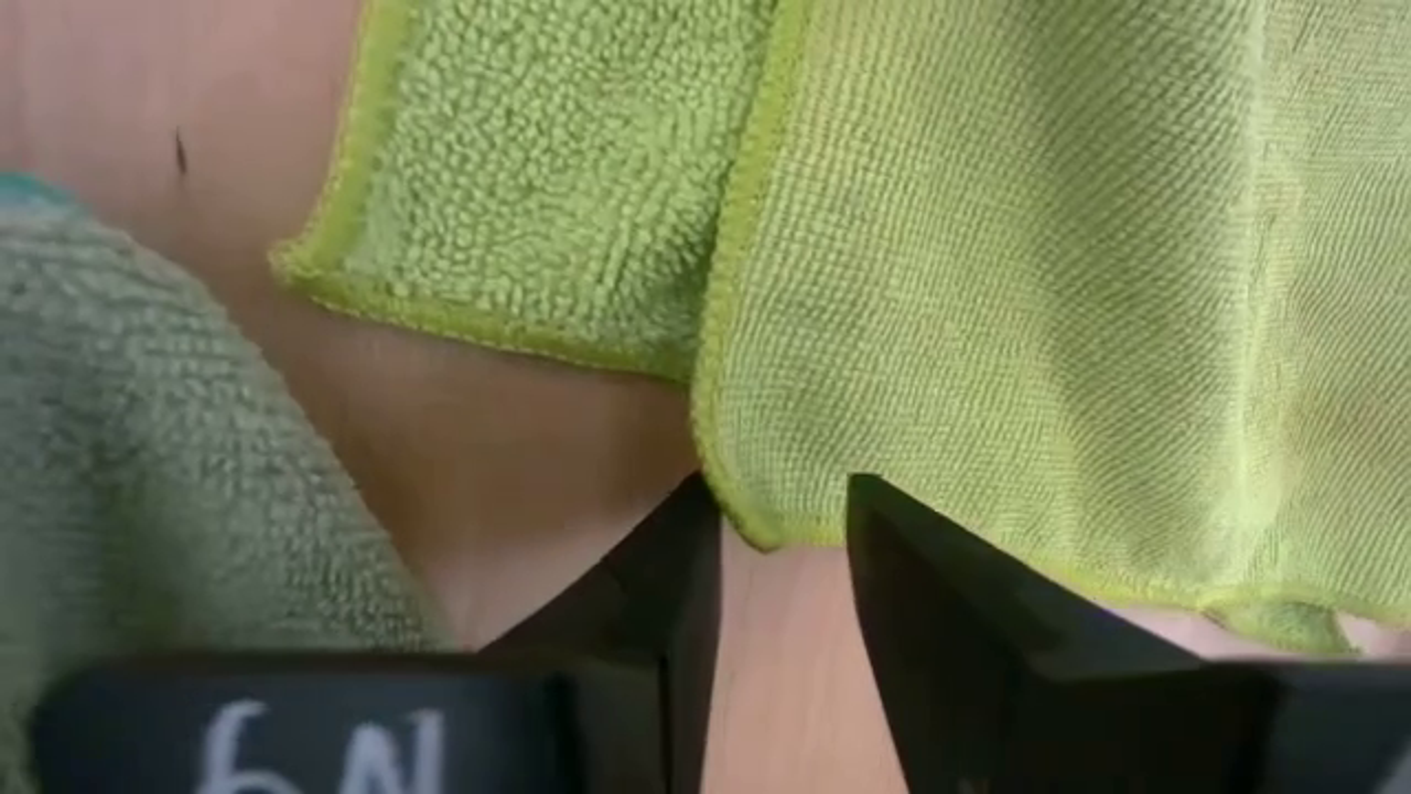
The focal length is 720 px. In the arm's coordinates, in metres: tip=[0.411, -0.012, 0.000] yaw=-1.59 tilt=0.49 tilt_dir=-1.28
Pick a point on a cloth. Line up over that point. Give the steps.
Cloth: at (1046, 301)
Where the gripper would land: (762, 507)
Error right in the picture ~ 0.055 m
Error up in the picture ~ 0.031 m
Picture right, in the arm's axes = (cos(yaw), sin(yaw)) = (cos(-1.59), sin(-1.59)) = (-0.019, -1.000)
Picture up, in the arm's axes = (-sin(yaw), cos(yaw)) = (1.000, -0.019)
Move = error right * picture right + error up * picture up = 0.055 * (-0.019, -1.000) + 0.031 * (1.000, -0.019) = (0.030, -0.056) m
Goal = tip + move = (0.411, -0.012) + (0.030, -0.056) = (0.441, -0.068) m
Length of the move = sqrt(0.030**2 + (-0.056)**2) = 0.064 m
Lined up already (within 0.02 m)? 0.064 >= 0.02, so no
